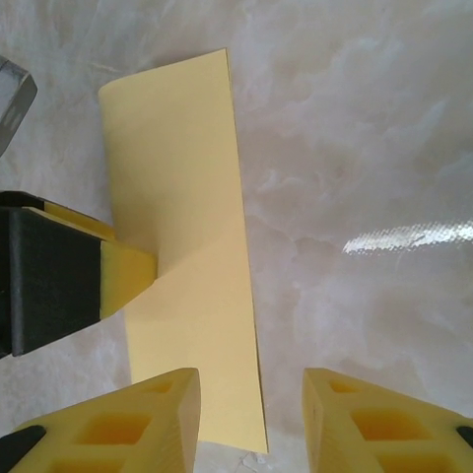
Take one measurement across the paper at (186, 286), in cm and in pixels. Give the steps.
True span ≈ 20.9 cm
Edge pixels: (162, 67), (204, 440)
Span in pixels = √((204 − 162)² + (440 − 67)²) = 375 px
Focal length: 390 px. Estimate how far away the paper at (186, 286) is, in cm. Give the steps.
Depth = focal length × true span / span in pixels = 390 × 20.9 / 375 = 21.7 cm
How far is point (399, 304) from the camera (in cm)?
13.0
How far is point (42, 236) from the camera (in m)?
0.152
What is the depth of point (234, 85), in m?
0.178
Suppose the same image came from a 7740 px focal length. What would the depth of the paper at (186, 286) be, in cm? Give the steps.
Depth = focal length × true span / span in pixels = 7740 × 20.9 / 375 = 431.4 cm
